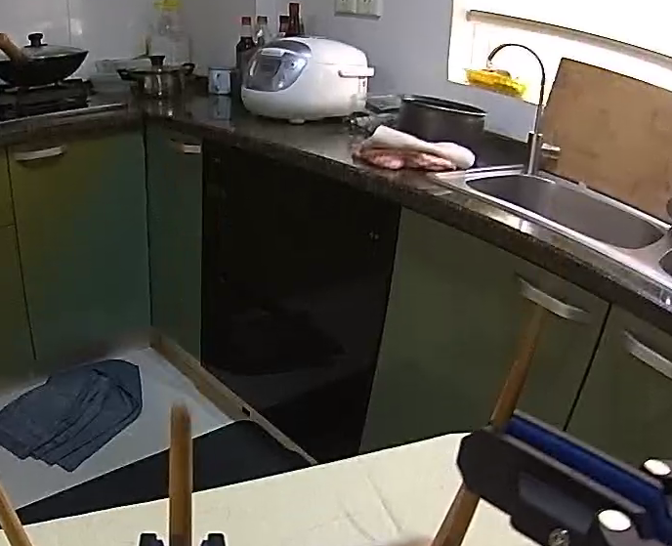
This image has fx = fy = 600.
Input: Which object lies further away from the lens, the point at (221, 70) or the point at (241, 434)?
1: the point at (221, 70)
2: the point at (241, 434)
Output: 1: the point at (221, 70)
Input: depth of the point at (274, 314)
1: 68 cm
2: 138 cm
3: 17 cm
4: 34 cm
Output: 2: 138 cm
Input: The point at (26, 124) and the point at (201, 4): which of them is farther from the lens?
1: the point at (201, 4)
2: the point at (26, 124)
Output: 1: the point at (201, 4)
Input: From where this photo was taken, how far away is the point at (236, 129)?
1: 136 cm
2: 204 cm
3: 307 cm
Output: 1: 136 cm
Input: For the log: distance between the point at (72, 500) and the point at (221, 70)?
1: 141 cm
2: 64 cm
3: 14 cm
4: 30 cm
Output: 1: 141 cm
Input: For this image, determine the depth of the point at (72, 500).
1: 274 cm
2: 600 cm
3: 125 cm
Output: 3: 125 cm
